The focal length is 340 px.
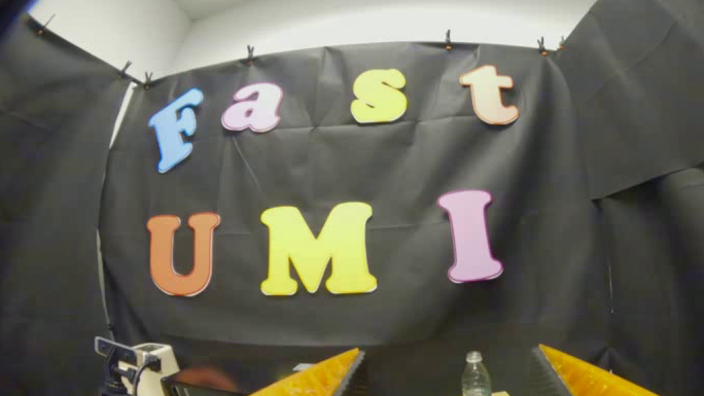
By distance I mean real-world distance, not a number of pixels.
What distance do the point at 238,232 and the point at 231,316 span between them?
0.967 ft

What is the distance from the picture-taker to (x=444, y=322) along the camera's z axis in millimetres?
843

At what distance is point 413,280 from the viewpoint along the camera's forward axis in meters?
0.887

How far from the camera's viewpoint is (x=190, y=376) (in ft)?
2.899

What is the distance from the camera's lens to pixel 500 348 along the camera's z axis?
793 mm

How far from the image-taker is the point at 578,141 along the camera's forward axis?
0.912 meters

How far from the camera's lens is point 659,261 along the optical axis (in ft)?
1.744

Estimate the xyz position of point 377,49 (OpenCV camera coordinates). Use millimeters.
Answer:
(61, -645, 1159)

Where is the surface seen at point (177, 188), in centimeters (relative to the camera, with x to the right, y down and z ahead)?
(-64.4, -5.0, 108.6)

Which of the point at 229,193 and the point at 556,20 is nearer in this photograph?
the point at 229,193

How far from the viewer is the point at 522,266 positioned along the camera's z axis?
33.81 inches

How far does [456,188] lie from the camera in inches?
37.45

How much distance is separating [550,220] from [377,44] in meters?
0.969

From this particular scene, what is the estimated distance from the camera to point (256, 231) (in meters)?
1.010

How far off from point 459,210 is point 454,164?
16.9 centimetres

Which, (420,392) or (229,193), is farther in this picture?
(229,193)

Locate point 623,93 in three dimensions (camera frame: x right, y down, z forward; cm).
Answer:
(74.1, -37.5, 66.8)

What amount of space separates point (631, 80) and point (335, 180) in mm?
956

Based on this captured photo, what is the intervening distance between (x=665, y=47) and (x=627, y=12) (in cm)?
23.8

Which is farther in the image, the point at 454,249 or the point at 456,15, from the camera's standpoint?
the point at 456,15

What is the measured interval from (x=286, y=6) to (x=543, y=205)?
1.944 meters
